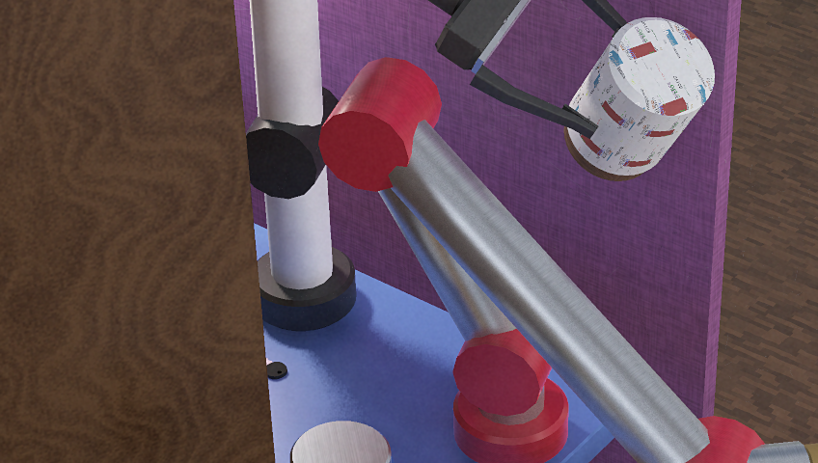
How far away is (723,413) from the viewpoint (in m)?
3.02

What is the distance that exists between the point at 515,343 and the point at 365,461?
169 millimetres

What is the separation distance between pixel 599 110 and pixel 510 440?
0.28 meters

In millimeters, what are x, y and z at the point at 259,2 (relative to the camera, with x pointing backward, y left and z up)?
(-1799, 121, 186)

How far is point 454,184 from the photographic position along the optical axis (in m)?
1.67

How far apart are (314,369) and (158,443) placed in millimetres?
386

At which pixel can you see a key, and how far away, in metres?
(276, 369), 1.927 metres

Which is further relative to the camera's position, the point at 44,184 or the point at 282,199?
the point at 282,199

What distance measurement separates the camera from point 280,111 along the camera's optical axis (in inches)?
73.06

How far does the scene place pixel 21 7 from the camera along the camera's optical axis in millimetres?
1322

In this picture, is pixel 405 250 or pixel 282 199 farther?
pixel 405 250

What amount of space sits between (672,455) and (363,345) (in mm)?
418

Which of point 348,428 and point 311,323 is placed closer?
point 348,428

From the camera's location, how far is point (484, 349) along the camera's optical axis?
5.763ft

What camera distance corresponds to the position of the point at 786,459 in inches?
63.71

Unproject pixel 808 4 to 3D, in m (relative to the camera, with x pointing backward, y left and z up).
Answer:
(-3.876, -0.701, 0.398)

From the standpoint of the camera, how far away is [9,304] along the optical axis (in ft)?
4.71

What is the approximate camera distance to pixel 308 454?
167.7 cm
